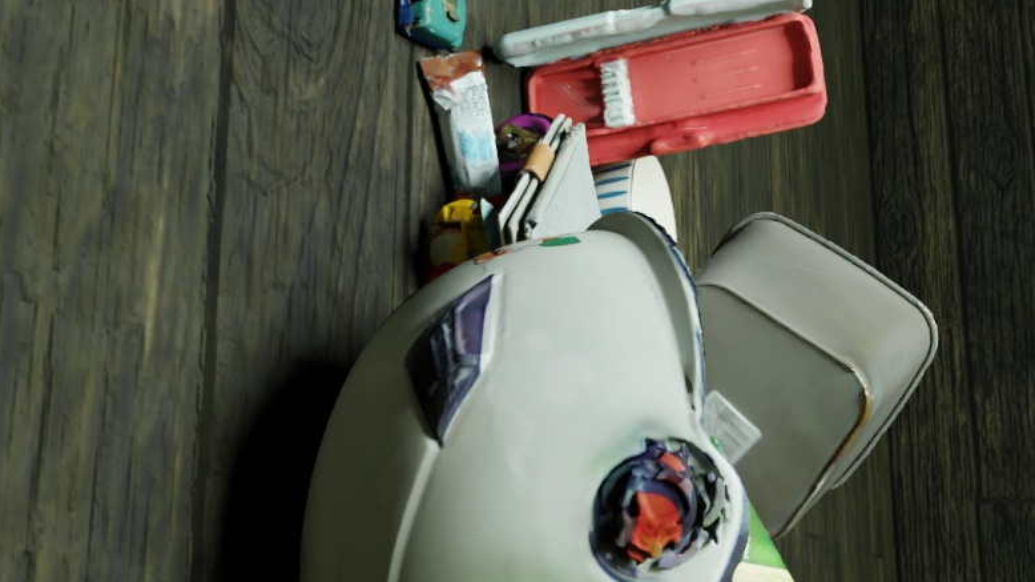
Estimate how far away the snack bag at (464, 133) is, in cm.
72.0
